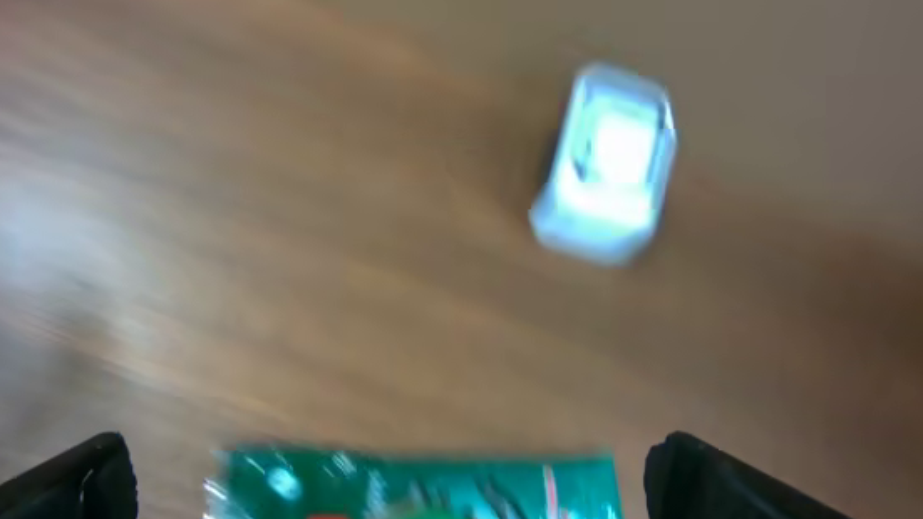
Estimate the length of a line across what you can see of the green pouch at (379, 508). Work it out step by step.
Actual span ~ 29.2 cm
Opposite edges: (208, 508), (620, 508)
Span in the image = 620 - 208 = 412 px
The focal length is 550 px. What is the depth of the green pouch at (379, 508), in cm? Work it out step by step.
Depth = focal length * actual span / span in the image = 550 * 29.2 / 412 = 39.0 cm
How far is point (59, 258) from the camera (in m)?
0.392
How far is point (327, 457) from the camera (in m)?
0.377
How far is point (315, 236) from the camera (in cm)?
44.2
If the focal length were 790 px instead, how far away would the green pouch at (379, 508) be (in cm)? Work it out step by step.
Depth = focal length * actual span / span in the image = 790 * 29.2 / 412 = 56.0 cm
